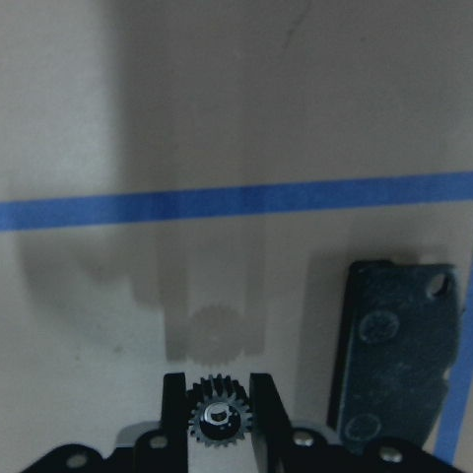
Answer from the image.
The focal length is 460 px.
Question: Work out how far the bearing gear at 220,421 is from the camera's viewpoint. In cm, please. Format: JSON
Answer: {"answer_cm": 14.5}

Question: Tell me if the bearing gear at 220,421 would slide into a 3 centimetres opening without touching the sides. Format: JSON
Answer: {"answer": true}

